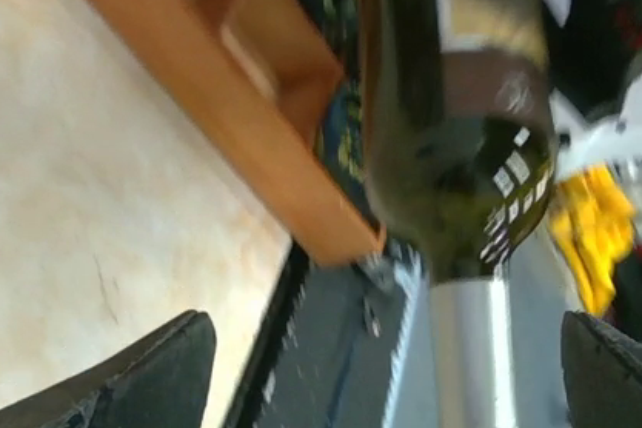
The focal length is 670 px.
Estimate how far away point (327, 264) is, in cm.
46.0
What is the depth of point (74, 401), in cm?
9.1
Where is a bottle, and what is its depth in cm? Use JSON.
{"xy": [453, 37], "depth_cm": 23.0}
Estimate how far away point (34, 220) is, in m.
0.286
